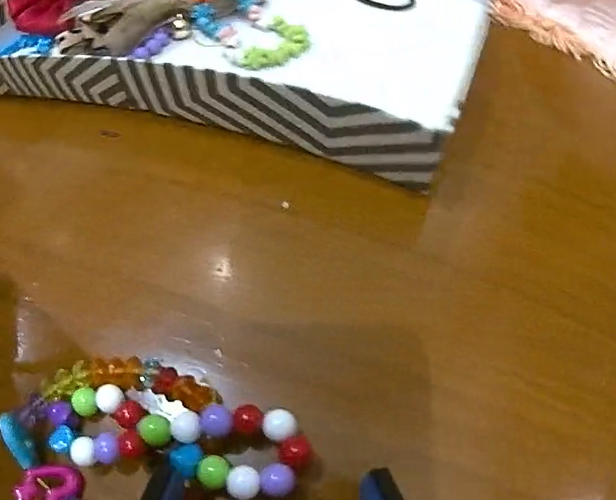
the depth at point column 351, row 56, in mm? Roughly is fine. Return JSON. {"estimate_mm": 237}
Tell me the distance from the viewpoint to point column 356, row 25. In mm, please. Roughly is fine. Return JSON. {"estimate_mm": 258}
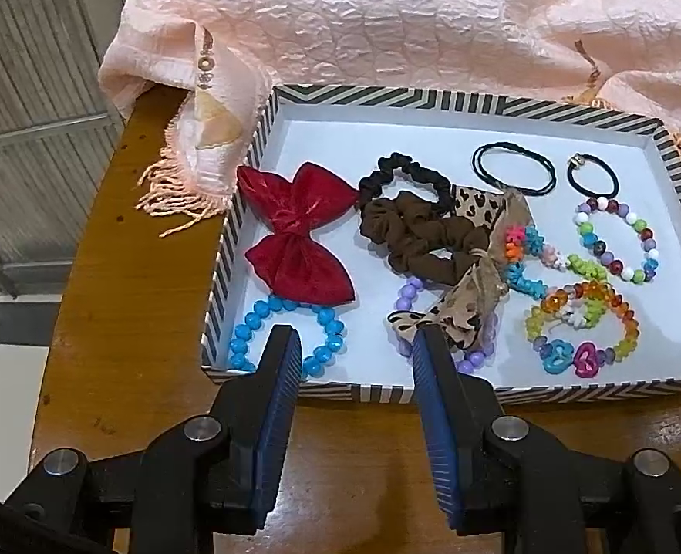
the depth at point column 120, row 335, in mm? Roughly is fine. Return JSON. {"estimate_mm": 287}
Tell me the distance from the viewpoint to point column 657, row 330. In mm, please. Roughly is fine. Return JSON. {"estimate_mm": 264}
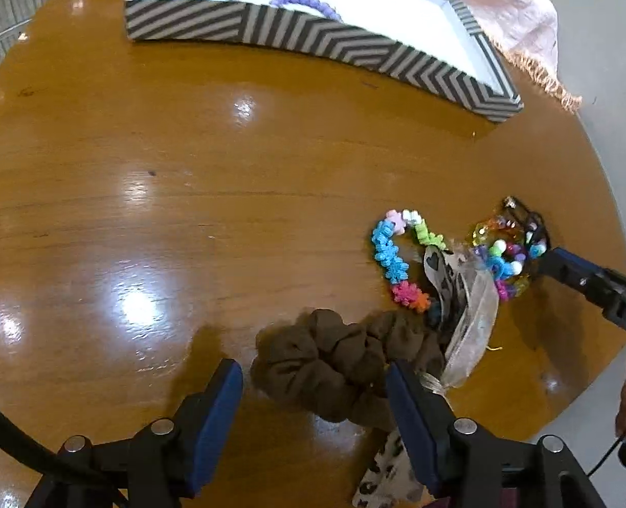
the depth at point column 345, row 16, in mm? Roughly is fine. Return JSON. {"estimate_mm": 221}
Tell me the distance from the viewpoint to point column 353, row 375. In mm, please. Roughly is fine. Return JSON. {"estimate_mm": 117}
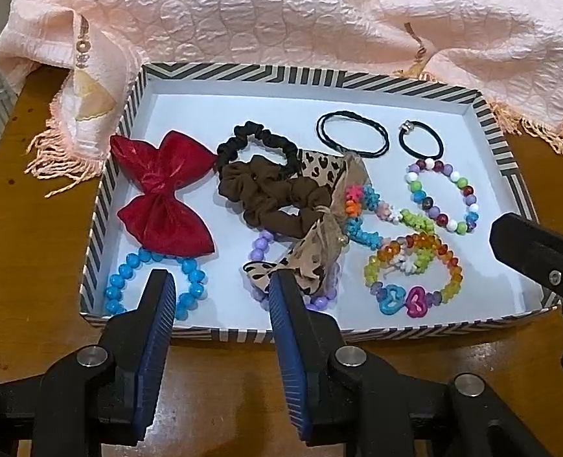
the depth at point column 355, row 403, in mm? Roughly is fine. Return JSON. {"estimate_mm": 75}
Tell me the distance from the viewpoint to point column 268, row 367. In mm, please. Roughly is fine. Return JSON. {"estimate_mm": 242}
